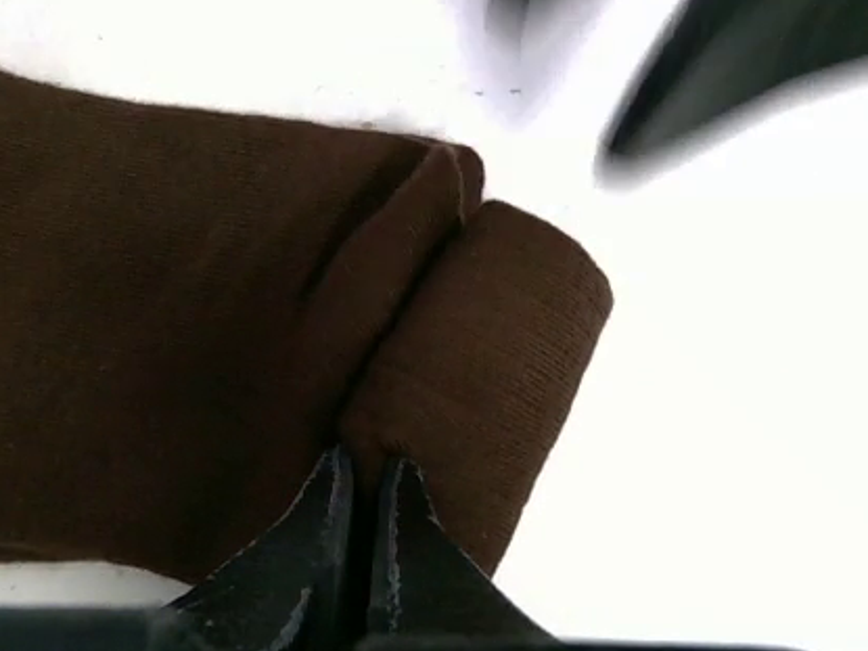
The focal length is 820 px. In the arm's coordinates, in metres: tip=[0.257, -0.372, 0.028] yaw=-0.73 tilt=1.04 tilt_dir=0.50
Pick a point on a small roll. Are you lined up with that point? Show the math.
Small roll: pixel (480, 356)
Spot straight below the gripper: (342, 471)
Gap right in the picture ≈ 0.015 m
Gap up in the picture ≈ 0.022 m
Picture right, in the arm's axes = (cos(yaw), sin(yaw)) = (cos(-0.73), sin(-0.73)) = (0.745, -0.667)
Picture up, in the arm's axes = (-sin(yaw), cos(yaw)) = (0.667, 0.745)
Move = gap right × picture right + gap up × picture up = 0.015 × (0.745, -0.667) + 0.022 × (0.667, 0.745) = (0.026, 0.006) m
Goal = tip + move = (0.257, -0.372) + (0.026, 0.006) = (0.283, -0.366) m
Length of the move = √(0.026² + 0.006²) = 0.027 m
Lined up (within 0.02 m)? 0.027 ≥ 0.02, so no
